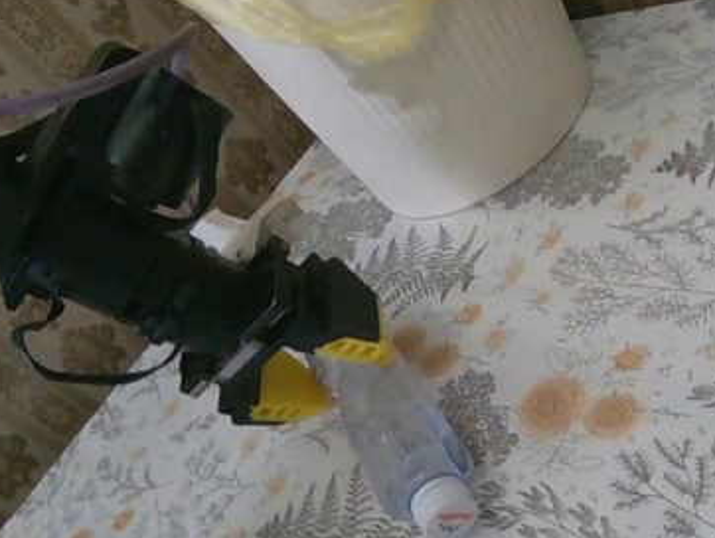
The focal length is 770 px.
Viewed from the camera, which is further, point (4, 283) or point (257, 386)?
point (257, 386)

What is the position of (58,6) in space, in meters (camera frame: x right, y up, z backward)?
(-0.294, 0.258, -0.820)

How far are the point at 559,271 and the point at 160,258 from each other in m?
0.26

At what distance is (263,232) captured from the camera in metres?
0.48

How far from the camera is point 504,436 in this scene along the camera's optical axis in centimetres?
44.5

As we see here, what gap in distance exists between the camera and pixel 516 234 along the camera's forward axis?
56.7cm

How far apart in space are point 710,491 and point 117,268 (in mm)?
304

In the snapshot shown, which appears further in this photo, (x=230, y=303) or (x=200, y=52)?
(x=200, y=52)

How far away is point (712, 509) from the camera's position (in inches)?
13.25

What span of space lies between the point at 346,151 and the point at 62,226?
0.30 m

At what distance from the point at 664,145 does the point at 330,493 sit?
33.3cm

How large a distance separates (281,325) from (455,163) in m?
0.24

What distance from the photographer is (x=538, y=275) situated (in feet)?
1.71

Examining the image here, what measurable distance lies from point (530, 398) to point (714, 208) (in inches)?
6.54

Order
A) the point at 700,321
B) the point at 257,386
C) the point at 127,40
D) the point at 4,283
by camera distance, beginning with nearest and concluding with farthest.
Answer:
the point at 4,283 → the point at 700,321 → the point at 257,386 → the point at 127,40

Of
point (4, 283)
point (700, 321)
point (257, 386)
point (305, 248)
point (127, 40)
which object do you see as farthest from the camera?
point (127, 40)

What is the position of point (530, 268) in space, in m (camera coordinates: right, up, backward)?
(0.121, 0.001, -0.533)

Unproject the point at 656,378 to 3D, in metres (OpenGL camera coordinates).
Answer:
(0.164, -0.060, -0.405)

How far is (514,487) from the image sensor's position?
416 mm

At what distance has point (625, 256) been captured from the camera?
1.583 ft

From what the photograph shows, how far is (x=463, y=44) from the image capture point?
53.3 cm

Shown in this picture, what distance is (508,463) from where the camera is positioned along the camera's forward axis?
42.9 cm

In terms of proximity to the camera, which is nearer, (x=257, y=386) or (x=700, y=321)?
(x=700, y=321)
